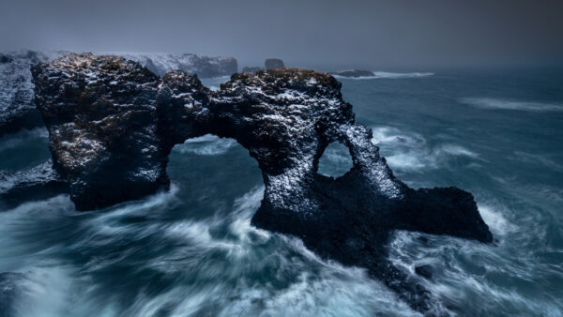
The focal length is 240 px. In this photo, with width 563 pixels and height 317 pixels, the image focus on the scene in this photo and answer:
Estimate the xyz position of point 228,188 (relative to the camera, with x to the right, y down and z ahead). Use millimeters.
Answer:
(-3200, 1784, 14422)

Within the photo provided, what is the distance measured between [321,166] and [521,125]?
27.8m

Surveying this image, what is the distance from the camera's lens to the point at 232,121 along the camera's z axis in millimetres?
10789

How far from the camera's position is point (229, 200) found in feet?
42.8

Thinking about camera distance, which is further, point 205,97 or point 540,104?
point 540,104

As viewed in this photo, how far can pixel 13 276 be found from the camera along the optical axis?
6.88 metres

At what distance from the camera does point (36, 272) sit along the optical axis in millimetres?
7828

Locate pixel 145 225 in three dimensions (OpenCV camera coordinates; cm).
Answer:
(-614, 304, 1083)

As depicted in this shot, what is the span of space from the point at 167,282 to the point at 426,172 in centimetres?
1767

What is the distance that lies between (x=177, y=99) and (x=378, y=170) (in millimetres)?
9126

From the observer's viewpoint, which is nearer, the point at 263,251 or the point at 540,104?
the point at 263,251

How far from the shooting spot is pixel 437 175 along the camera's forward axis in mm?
17094

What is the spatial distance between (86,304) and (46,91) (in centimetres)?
864

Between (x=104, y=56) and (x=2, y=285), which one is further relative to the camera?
(x=104, y=56)

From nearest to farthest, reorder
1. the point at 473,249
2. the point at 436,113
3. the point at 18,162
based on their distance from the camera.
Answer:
1. the point at 473,249
2. the point at 18,162
3. the point at 436,113

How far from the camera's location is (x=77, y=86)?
32.4 ft

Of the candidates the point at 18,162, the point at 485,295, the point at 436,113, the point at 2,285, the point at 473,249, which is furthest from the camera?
the point at 436,113

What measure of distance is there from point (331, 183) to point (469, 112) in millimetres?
36311

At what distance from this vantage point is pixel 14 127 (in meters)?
20.7

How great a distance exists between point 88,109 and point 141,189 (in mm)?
4166

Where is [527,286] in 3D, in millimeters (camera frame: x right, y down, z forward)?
(8650, 4498, 8391)

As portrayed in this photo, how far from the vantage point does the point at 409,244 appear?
9.20 metres

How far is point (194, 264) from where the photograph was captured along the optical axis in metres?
9.05
